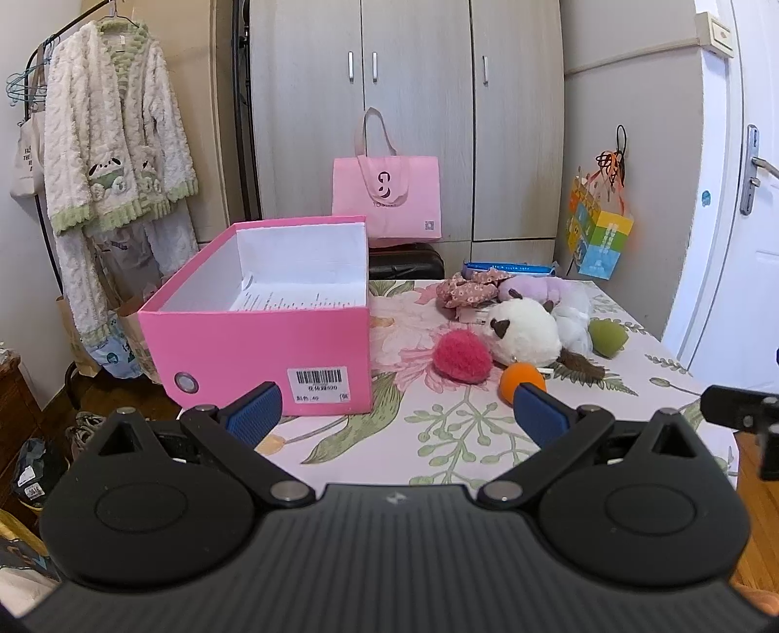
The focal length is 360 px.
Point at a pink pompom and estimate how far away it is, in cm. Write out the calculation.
Pixel: (461, 357)
Opposite edges: (437, 344), (491, 368)
Size in pixels = √((491 − 437)² + (368 − 344)²) = 59 px
True size ≈ 5.9 cm
Distance = focal length × true size ÷ size in pixels = 360 × 5.9 ÷ 59 = 36.0 cm
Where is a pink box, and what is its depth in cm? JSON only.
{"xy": [261, 330], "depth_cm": 26.5}
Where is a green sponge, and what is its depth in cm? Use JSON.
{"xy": [609, 337], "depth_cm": 36.6}
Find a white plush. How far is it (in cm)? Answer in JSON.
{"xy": [531, 339], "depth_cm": 33.9}
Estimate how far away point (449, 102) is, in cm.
101.0
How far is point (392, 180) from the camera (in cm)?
101.4
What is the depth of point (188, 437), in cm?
7.8
